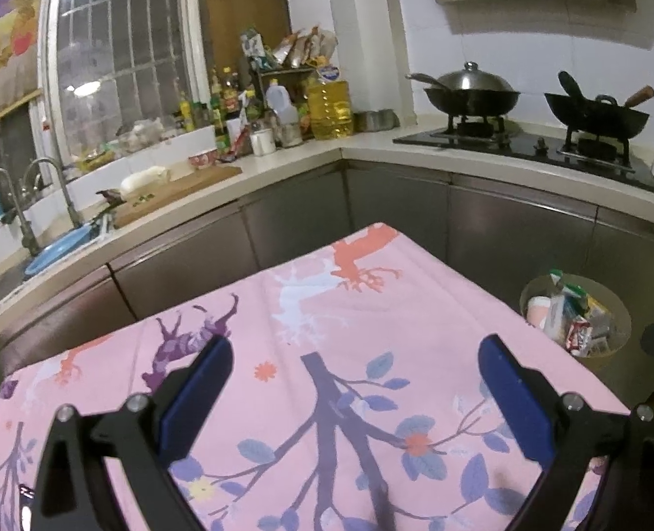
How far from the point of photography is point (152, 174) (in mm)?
859

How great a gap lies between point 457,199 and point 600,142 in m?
0.484

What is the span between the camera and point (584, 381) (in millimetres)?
231

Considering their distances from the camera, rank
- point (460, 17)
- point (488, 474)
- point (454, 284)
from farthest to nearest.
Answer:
point (460, 17)
point (454, 284)
point (488, 474)

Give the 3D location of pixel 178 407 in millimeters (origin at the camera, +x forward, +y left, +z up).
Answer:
(71, 43, -40)

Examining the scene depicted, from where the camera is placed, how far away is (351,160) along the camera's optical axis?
906 millimetres

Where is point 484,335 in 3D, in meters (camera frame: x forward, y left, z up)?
(0.337, -0.198, -0.091)

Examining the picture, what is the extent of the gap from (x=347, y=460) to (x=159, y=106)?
138.3 centimetres

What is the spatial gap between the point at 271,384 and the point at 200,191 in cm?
56.4

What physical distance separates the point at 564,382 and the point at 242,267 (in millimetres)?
772

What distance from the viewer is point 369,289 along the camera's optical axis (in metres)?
0.463

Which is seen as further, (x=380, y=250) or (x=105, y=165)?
(x=105, y=165)

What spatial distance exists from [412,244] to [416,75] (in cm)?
38.4

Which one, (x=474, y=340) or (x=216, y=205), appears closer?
(x=474, y=340)

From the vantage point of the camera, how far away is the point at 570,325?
33.3 cm

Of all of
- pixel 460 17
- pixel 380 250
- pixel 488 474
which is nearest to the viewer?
pixel 488 474

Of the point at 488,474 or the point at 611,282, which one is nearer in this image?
the point at 488,474

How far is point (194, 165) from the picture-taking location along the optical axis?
1020mm

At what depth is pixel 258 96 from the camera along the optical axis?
1045mm

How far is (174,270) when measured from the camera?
0.683 meters

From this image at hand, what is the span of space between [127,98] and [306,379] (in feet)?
4.317

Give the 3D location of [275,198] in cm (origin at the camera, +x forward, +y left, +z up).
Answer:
(82.3, 14.7, 18.6)

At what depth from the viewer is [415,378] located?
12.34 inches
